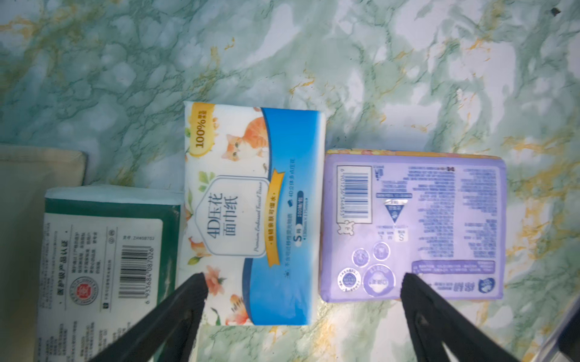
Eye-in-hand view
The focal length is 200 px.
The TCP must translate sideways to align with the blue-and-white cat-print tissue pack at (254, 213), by 0.030 meters left.
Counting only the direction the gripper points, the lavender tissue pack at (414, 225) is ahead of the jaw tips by 0.047 meters.
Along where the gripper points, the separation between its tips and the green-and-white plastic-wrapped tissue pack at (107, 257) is 0.031 meters.
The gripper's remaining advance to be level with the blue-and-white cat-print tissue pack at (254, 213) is 0.044 meters.
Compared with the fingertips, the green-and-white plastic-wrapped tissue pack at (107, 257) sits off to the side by 0.125 meters left.
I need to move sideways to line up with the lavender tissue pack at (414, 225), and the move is 0.079 meters right.
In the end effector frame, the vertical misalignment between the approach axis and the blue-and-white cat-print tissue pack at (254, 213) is 0.004 meters up.
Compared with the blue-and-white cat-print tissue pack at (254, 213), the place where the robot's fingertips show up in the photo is lower.
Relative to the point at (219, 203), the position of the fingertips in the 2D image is lower.
